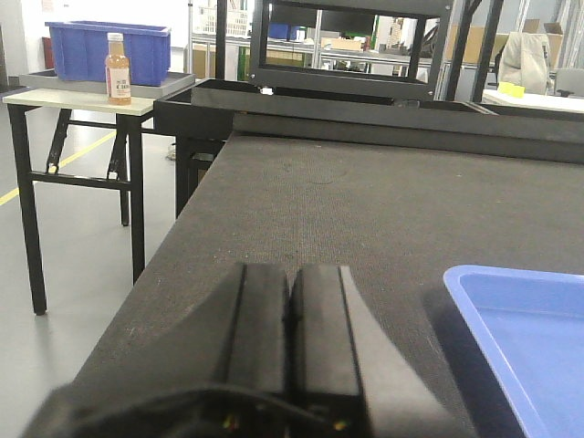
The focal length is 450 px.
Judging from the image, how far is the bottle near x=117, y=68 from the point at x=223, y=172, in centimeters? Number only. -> 65.1
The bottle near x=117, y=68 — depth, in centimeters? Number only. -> 118.9
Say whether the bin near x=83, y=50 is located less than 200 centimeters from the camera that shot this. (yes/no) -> Yes
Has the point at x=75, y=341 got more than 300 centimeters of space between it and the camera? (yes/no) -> No
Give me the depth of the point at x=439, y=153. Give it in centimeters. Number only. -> 91.5
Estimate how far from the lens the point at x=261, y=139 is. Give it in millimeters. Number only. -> 942
